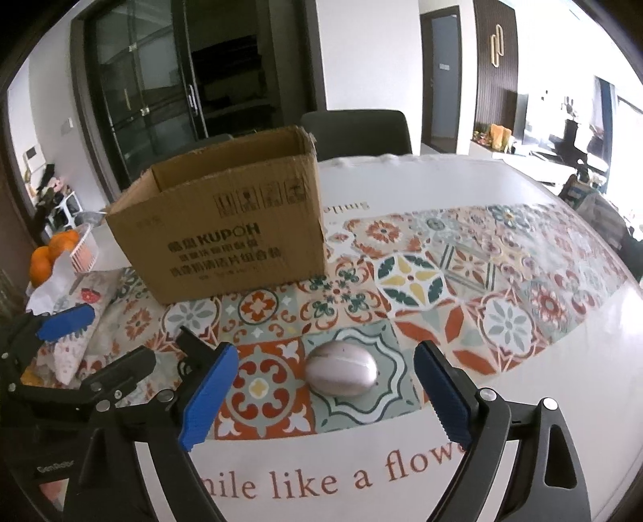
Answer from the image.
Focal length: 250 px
Q: depth from camera for the spot at pixel <353, 404>
[A] 30.7 centimeters [B] 7.4 centimeters [C] 19.1 centimeters [D] 11.8 centimeters
A: C
Q: depth from camera for the dark chair located at <358, 129>
[A] 326.0 centimeters [B] 69.9 centimeters [C] 151.0 centimeters
A: B
Q: distance camera the spot at pixel <291, 291>
[A] 43.8 centimeters [B] 28.7 centimeters [C] 66.7 centimeters
A: B
Q: Find the distance between the patterned tile-print cloth located at <414, 281> and the camera.
[A] 4.3 centimeters [B] 28.1 centimeters [C] 15.1 centimeters [D] 8.1 centimeters
A: B
Q: Distance from camera: which is greater, the worktop located at <482, 193> or the spot at pixel <435, 89>?
[A] the worktop located at <482, 193> [B] the spot at pixel <435, 89>
A: B
Q: What's the spatial distance between the dark chair located at <358, 129> and the spot at pixel <291, 291>?
[A] 23.3 centimeters [B] 111.6 centimeters [C] 66.2 centimeters [D] 39.3 centimeters
A: C
